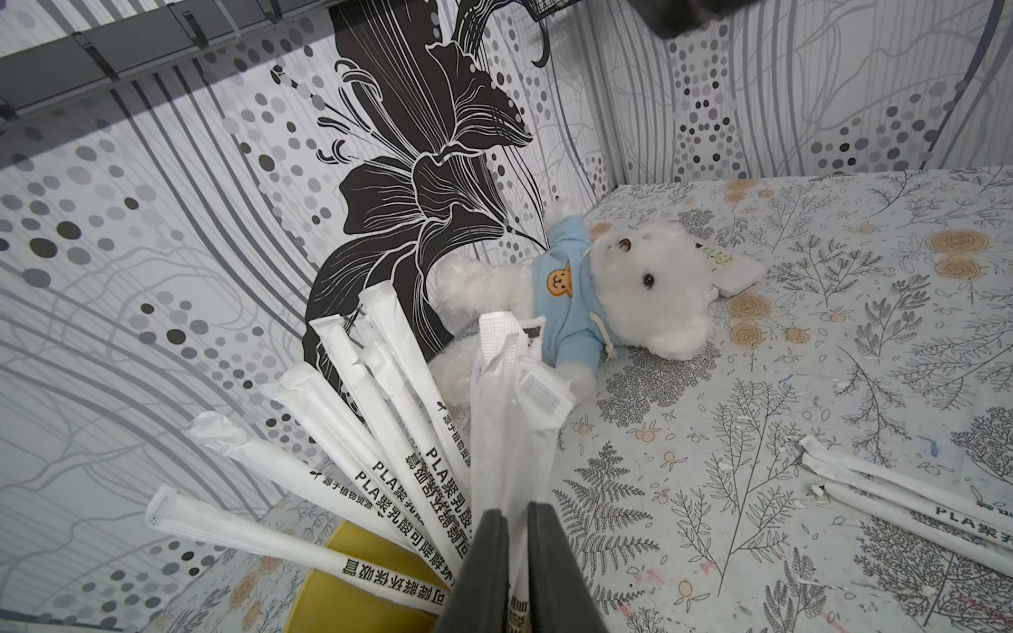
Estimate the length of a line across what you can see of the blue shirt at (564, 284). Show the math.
True size ≈ 15.4 cm
Edge pixels: (554, 226), (578, 362)
Size in pixels = sqrt((578 - 554)^2 + (362 - 226)^2) = 138 px
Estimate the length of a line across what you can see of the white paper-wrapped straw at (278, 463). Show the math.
True size ≈ 9.8 cm
Edge pixels: (193, 419), (390, 523)
Size in pixels = sqrt((390 - 193)^2 + (523 - 419)^2) = 223 px
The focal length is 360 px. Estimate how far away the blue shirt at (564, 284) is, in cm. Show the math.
Depth = focal length * true size / size in pixels = 360 * 15.4 / 138 = 40.2 cm
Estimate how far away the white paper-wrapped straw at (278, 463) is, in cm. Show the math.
Depth = focal length * true size / size in pixels = 360 * 9.8 / 223 = 15.8 cm
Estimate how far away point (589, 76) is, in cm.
67.9
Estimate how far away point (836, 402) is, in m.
0.281
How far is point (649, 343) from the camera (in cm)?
35.0
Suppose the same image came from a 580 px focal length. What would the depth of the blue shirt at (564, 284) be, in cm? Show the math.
Depth = focal length * true size / size in pixels = 580 * 15.4 / 138 = 64.7 cm
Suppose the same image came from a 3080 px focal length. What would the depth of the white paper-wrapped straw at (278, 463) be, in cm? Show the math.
Depth = focal length * true size / size in pixels = 3080 * 9.8 / 223 = 135.4 cm
